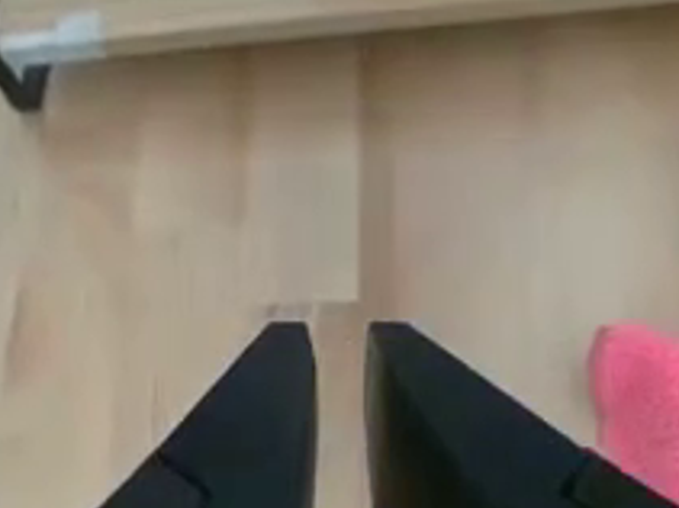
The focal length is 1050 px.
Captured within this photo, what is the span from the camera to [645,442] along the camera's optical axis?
0.338 metres

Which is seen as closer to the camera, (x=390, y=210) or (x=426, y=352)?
(x=426, y=352)

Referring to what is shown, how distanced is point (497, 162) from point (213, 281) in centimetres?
12.0

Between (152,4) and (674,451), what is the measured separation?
253 millimetres

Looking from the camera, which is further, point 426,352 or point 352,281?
point 352,281

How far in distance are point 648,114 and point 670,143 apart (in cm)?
1.5

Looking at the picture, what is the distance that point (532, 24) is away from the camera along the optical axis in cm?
44.0

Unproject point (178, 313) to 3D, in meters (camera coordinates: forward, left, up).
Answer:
(0.401, 0.063, -0.023)

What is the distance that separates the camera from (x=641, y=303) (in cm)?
38.3

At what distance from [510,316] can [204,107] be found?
0.157 meters

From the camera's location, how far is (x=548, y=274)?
0.392 meters

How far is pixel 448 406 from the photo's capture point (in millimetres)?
86

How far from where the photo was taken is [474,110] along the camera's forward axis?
425 millimetres

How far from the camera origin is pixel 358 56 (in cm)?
44.3

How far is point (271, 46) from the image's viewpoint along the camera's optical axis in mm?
451

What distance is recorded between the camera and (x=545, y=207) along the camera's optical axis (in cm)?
40.3

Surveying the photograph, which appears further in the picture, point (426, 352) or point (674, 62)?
point (674, 62)

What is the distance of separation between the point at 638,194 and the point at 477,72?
8.3cm

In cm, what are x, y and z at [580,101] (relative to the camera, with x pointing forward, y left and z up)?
(42.1, -9.5, 6.2)

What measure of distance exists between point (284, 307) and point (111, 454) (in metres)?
0.084

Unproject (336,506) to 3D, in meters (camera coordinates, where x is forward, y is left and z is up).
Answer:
(0.364, 0.002, -0.086)
